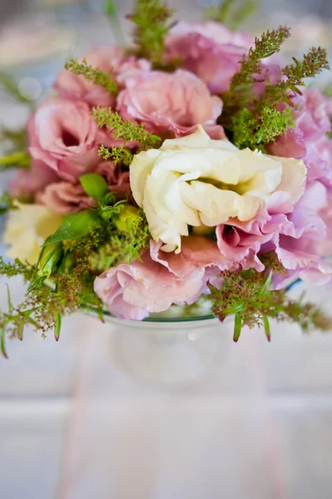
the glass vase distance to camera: 49.0 cm
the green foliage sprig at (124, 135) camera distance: 33.0 cm
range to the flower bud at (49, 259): 34.1 cm
